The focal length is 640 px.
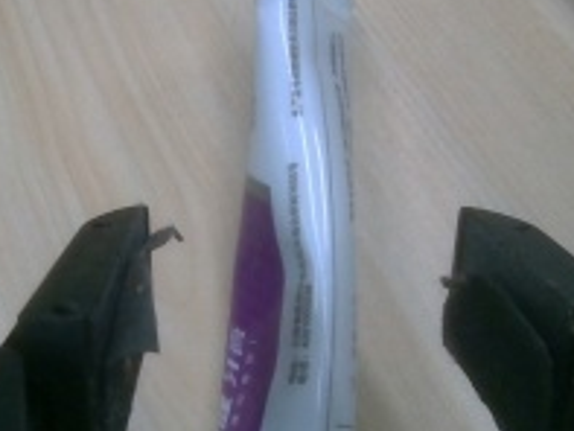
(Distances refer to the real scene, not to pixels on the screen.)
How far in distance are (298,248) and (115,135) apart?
0.077m

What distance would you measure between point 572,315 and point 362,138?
109mm

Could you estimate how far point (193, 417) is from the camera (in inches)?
5.98

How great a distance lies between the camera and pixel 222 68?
0.610 feet

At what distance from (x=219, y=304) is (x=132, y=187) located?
0.041 meters

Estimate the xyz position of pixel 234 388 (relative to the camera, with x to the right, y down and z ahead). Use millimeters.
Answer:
(-12, 38, 138)

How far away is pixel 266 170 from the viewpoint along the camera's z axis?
0.459 ft

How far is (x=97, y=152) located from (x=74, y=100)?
2.0cm

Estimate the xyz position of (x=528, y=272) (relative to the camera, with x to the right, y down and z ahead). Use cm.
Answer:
(3.0, 0.7, 8.1)

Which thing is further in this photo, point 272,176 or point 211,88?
point 211,88

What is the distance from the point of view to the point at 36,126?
0.181 meters

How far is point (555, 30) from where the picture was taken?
0.610 ft

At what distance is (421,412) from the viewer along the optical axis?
0.495 ft

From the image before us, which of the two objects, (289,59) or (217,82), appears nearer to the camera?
(289,59)

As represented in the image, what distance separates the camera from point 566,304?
7.4 cm

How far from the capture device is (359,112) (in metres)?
0.179

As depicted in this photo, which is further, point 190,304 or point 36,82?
point 36,82
